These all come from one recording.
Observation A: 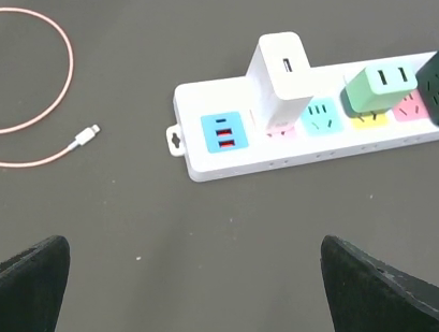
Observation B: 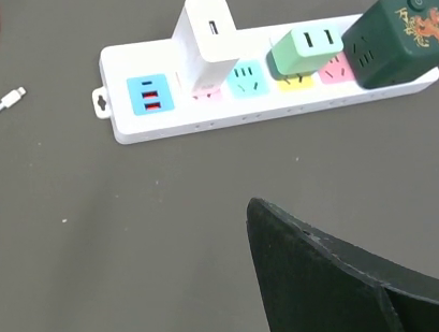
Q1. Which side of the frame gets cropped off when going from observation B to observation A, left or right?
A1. Right

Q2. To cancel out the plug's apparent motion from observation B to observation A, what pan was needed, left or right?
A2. Right

